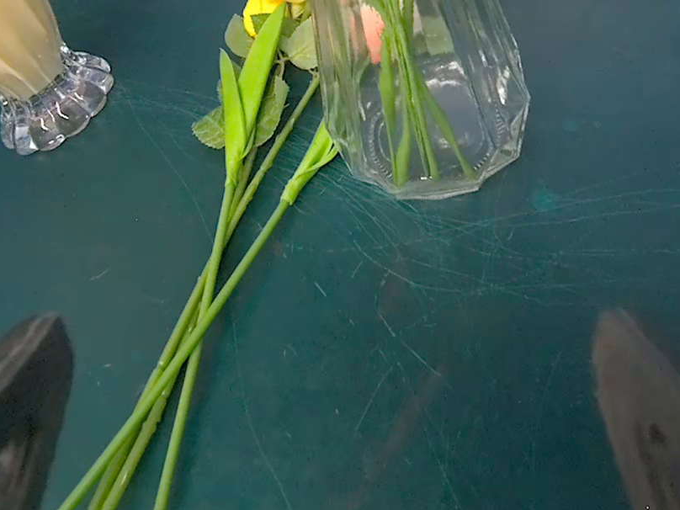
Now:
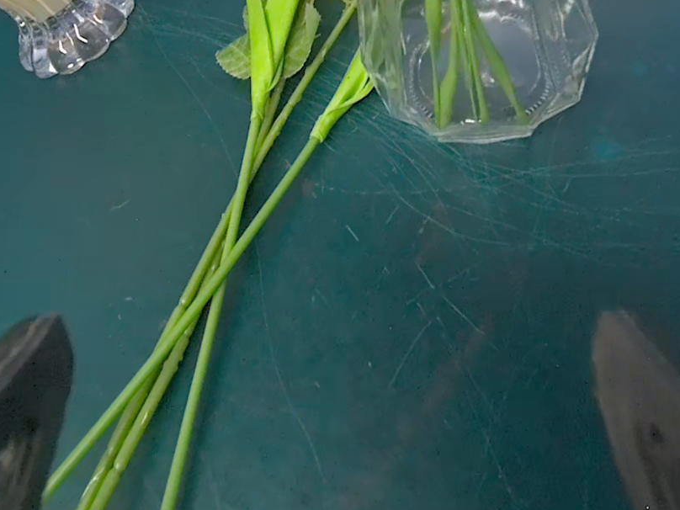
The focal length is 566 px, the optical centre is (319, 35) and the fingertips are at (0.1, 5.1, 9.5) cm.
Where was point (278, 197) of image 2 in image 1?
[250, 258]
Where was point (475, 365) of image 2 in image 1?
[432, 405]
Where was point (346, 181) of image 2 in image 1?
[313, 240]
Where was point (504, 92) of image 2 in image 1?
[453, 152]
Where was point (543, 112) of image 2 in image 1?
[487, 168]
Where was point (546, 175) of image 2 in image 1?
[493, 225]
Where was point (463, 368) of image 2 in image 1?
[421, 408]
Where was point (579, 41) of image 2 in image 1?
[514, 104]
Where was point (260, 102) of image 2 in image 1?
[234, 169]
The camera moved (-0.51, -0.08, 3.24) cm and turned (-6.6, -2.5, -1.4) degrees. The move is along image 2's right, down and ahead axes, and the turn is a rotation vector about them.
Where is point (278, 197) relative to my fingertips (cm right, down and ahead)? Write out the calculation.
In image 1: (250, 258)
Lens distortion: small, but non-square pixels can throw off triangulation
Depth ≈ 29.0 cm
Right of the camera ≈ -2.1 cm
Down from the camera ≈ 7.7 cm
Offset = (right, down, depth) − fingertips = (-2.1, 7.7, 29.0) − (0.1, 5.1, 9.5) = (-2.2, 2.6, 19.5) cm
Between the fingers? no
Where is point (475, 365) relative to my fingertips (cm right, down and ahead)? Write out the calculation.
In image 1: (432, 405)
Lens distortion: small, but non-square pixels can throw off triangulation
Depth ≈ 21.8 cm
Right of the camera ≈ 6.0 cm
Down from the camera ≈ 11.9 cm
Offset = (right, down, depth) − fingertips = (6.0, 11.9, 21.8) − (0.1, 5.1, 9.5) = (5.9, 6.8, 12.3) cm
Between the fingers? no
